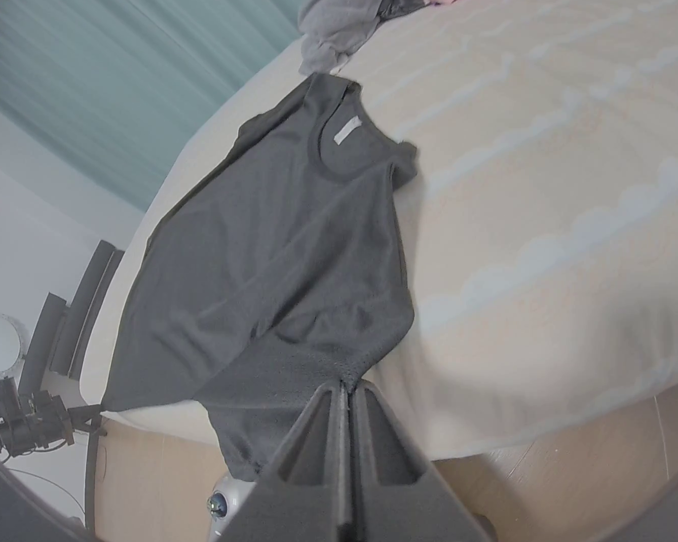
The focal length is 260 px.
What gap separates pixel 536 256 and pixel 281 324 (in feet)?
0.485

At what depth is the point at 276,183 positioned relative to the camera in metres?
0.267

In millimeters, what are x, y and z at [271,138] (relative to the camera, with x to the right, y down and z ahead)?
(-100, -195, 353)

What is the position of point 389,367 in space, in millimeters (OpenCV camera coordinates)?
(24, 46, 121)

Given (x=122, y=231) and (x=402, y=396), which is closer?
(x=402, y=396)

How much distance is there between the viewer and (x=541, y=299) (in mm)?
93

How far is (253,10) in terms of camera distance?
0.996 m

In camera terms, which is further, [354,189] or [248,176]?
[248,176]

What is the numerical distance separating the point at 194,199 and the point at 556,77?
0.560 meters

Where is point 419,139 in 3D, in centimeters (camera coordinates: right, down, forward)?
(6.1, -9.8, 17.8)

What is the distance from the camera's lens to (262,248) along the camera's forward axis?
0.734ft

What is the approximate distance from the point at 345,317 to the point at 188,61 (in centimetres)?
191.1

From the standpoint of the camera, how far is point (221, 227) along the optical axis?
0.307 metres

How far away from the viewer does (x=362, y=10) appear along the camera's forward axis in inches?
13.21

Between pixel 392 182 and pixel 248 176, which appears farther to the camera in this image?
pixel 248 176

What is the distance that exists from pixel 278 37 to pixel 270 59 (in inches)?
5.66

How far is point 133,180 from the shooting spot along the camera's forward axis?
190.5 cm

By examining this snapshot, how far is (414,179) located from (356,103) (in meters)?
0.154

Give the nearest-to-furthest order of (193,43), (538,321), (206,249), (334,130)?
1. (538,321)
2. (334,130)
3. (206,249)
4. (193,43)

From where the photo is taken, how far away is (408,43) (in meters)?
0.266

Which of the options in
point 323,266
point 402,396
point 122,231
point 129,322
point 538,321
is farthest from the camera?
point 122,231

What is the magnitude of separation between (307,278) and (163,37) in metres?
1.926

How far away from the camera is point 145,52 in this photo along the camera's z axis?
41.95 inches
